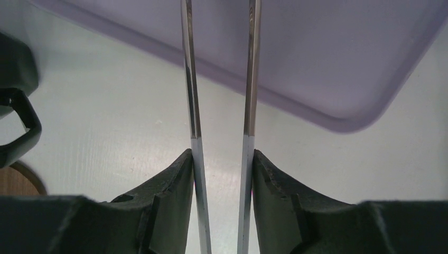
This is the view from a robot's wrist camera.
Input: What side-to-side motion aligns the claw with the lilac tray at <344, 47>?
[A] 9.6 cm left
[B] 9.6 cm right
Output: [B] 9.6 cm right
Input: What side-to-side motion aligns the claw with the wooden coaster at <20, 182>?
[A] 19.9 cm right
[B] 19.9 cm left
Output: [B] 19.9 cm left
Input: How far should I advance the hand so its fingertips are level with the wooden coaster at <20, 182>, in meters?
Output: 0.016 m
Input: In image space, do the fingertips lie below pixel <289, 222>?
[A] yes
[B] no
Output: [B] no
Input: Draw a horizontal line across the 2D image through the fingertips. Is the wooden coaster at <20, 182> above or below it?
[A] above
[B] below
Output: [B] below
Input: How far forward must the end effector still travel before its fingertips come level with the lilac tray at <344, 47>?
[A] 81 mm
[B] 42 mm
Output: [A] 81 mm
